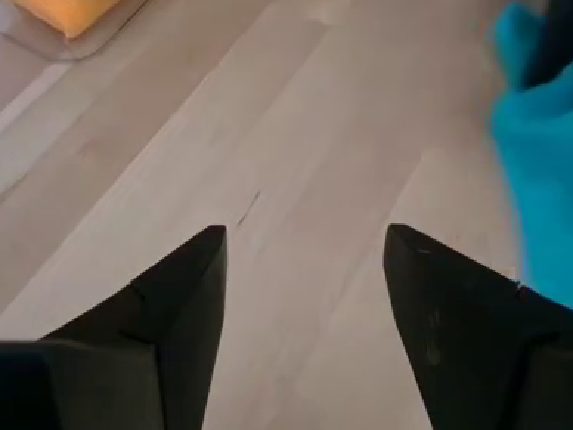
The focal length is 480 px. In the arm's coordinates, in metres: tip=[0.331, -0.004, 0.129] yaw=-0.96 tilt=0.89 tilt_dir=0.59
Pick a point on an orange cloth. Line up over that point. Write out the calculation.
Orange cloth: pixel (70, 5)
Going straight down, the gripper lands at: (275, 360)
Error right in the picture ≈ -0.130 m
Error up in the picture ≈ 0.209 m
Picture right, in the arm's axes = (cos(yaw), sin(yaw)) = (cos(-0.96), sin(-0.96)) = (0.574, -0.819)
Picture up, in the arm's axes = (-sin(yaw), cos(yaw)) = (0.819, 0.574)
Move = error right * picture right + error up * picture up = -0.130 * (0.574, -0.819) + 0.209 * (0.819, 0.574) = (0.097, 0.226) m
Goal = tip + move = (0.331, -0.004) + (0.097, 0.226) = (0.428, 0.222) m
Distance to move = sqrt(0.097^2 + 0.226^2) = 0.246 m
Lined up to begin with (within 0.02 m)? 0.246 >= 0.02, so no
